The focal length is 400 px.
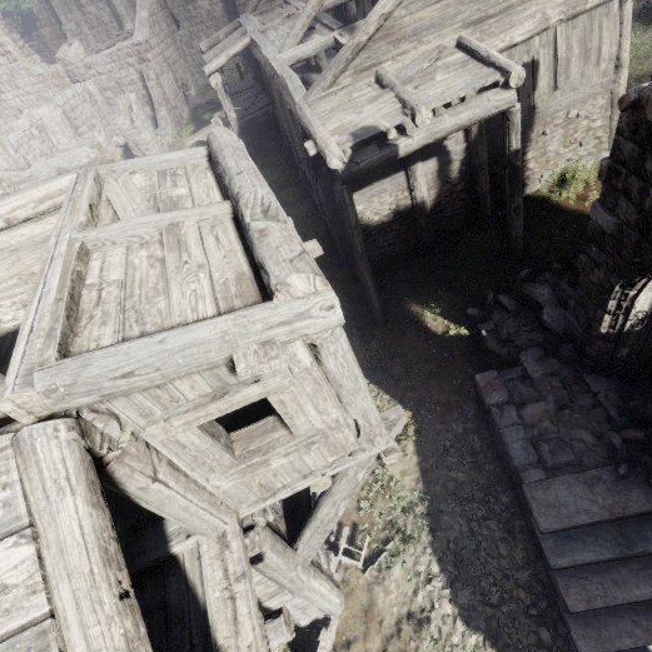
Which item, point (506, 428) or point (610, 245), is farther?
point (506, 428)

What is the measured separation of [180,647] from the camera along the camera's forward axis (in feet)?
14.7

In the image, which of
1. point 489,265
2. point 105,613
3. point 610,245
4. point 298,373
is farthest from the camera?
point 489,265

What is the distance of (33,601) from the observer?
280 centimetres

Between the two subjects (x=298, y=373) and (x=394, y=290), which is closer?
(x=298, y=373)

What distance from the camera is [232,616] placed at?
4.47 m

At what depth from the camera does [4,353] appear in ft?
29.6

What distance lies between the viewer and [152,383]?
331cm

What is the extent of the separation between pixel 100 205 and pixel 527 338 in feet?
32.0

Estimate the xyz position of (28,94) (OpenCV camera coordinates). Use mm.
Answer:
(-20335, -15896, 26839)

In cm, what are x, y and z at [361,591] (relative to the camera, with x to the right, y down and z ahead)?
(77, 564, 902)

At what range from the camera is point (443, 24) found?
9417mm

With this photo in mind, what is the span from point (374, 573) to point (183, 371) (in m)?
7.95

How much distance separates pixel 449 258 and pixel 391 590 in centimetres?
930

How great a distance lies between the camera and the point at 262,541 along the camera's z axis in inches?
209

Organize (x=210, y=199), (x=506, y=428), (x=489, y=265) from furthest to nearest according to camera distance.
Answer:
(x=489, y=265)
(x=506, y=428)
(x=210, y=199)

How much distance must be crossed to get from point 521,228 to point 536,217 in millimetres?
2089

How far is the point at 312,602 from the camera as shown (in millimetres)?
7921

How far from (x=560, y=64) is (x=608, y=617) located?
1298 centimetres

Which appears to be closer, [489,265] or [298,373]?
[298,373]

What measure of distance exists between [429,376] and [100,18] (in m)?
38.7

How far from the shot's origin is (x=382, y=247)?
13.4m

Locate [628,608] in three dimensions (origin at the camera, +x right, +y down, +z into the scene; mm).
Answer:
(5249, 4859, 7169)
